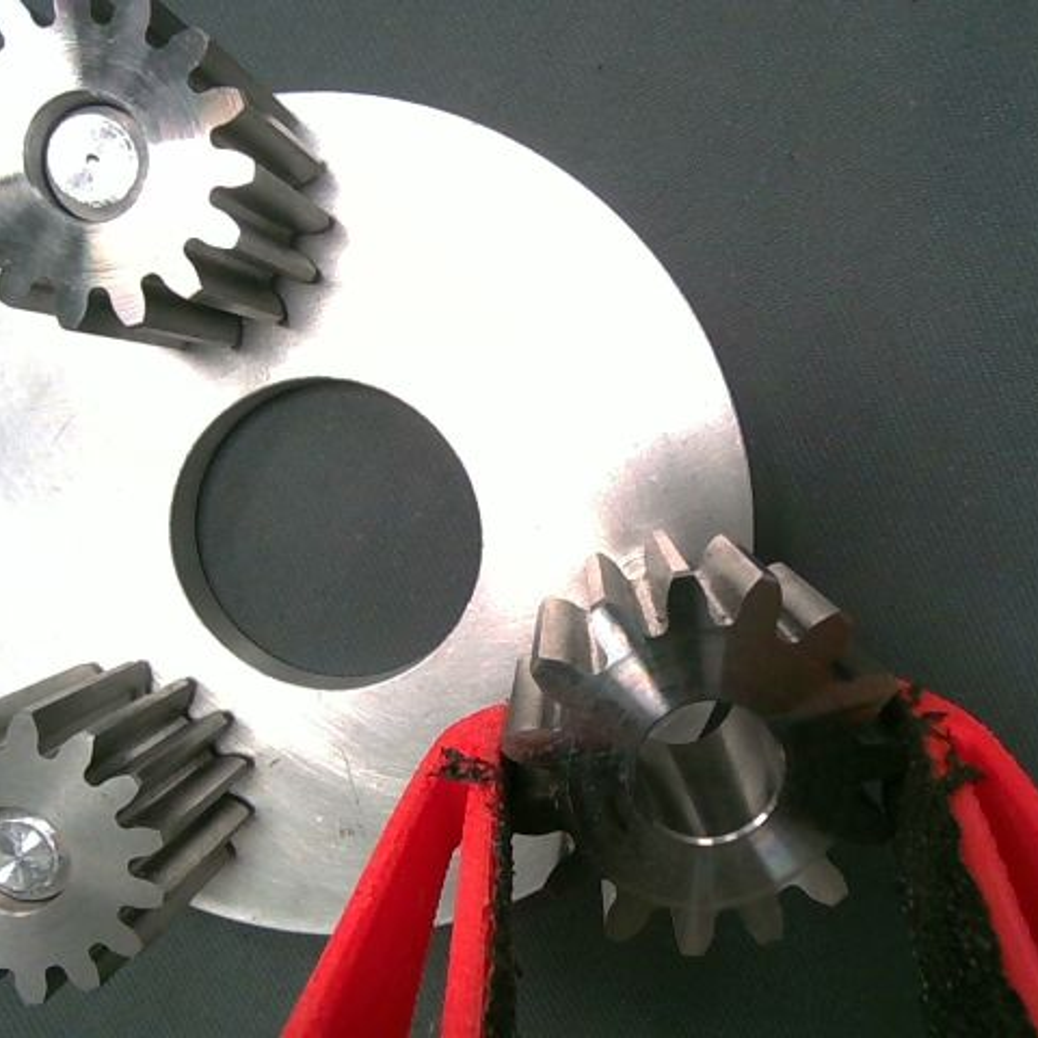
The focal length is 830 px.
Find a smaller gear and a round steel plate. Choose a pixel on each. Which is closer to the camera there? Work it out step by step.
Smaller gear: pixel (673, 697), depth ≈ 8.2 cm
Round steel plate: pixel (491, 297), depth ≈ 13.0 cm
Comparison: 8.2 < 13.0
Closer to the camera: smaller gear
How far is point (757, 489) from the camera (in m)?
0.138
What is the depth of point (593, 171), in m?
0.133
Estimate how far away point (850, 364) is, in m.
0.137
